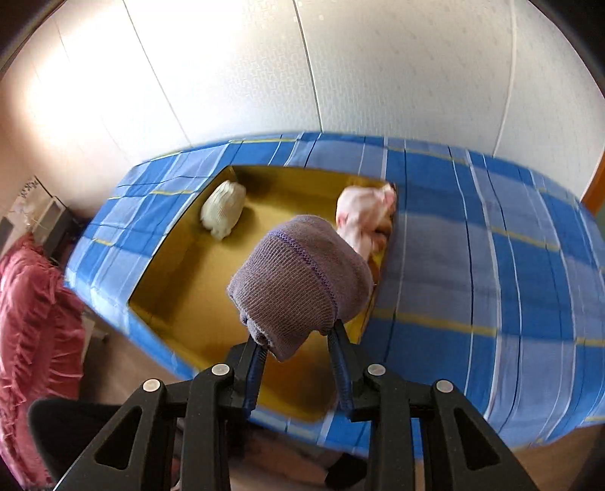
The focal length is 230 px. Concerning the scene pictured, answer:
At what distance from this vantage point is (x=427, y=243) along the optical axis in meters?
0.26

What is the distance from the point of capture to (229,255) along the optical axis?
319 millimetres

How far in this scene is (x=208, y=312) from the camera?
0.28 m

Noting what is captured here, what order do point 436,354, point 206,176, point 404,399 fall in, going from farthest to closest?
point 206,176 > point 436,354 > point 404,399

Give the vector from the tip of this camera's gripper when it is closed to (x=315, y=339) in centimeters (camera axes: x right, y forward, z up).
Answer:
(1.7, 9.9, -4.3)

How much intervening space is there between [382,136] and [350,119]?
0.07m

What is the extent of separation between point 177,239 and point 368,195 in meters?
0.27

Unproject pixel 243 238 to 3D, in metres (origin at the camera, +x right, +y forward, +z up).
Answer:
(-0.078, 0.327, 0.034)

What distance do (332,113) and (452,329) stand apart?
0.40 meters

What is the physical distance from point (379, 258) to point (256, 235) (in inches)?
6.96

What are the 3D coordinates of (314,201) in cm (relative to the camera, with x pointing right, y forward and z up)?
(2.4, 32.9, 8.8)

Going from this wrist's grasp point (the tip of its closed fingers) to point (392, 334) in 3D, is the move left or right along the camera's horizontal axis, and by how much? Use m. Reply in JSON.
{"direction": "right", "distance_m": 0.095}

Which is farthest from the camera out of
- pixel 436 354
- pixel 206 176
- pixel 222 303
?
pixel 206 176

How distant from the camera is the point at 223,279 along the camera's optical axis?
300mm

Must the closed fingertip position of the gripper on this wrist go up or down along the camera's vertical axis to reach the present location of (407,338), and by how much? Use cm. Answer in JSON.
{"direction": "down", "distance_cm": 4.1}

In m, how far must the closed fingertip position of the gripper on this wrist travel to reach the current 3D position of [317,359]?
0.11

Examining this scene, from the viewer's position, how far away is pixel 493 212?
25.9 cm

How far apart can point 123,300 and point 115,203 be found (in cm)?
40.7

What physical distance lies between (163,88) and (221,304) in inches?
20.92

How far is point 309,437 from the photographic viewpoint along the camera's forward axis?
0.18m

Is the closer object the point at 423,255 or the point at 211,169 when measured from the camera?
the point at 423,255

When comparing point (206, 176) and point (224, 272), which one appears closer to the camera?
point (224, 272)

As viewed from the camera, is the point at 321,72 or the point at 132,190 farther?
the point at 132,190

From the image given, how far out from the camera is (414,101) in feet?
0.96

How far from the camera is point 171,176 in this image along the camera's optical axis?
48.7cm

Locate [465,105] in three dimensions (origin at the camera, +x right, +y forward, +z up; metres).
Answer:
(0.288, 0.252, 0.269)

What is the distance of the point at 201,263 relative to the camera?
320 millimetres
